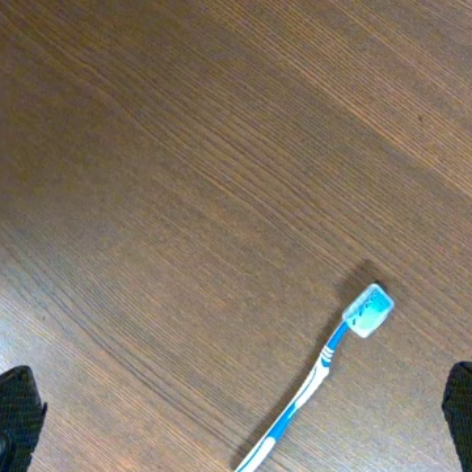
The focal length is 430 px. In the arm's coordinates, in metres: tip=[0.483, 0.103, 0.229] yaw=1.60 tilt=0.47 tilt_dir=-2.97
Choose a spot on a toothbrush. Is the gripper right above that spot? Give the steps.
Toothbrush: pixel (367, 312)
Where the gripper would land: (268, 284)
Error right in the image ~ 0.074 m
Error up in the image ~ -0.019 m
Image right, in the arm's axes = (cos(yaw), sin(yaw)) = (cos(1.60), sin(1.60)) = (-0.029, 1.000)
Image up, in the arm's axes = (-sin(yaw), cos(yaw)) = (-1.000, -0.029)
Move = error right * image right + error up * image up = 0.074 * (-0.029, 1.000) + (-0.019) * (-1.000, -0.029) = (0.017, 0.075) m
Target = tip + move = (0.483, 0.103) + (0.017, 0.075) = (0.500, 0.178) m
Distance to move = sqrt(0.017**2 + 0.075**2) = 0.077 m
Lined up (within 0.02 m)? 0.077 >= 0.02, so no
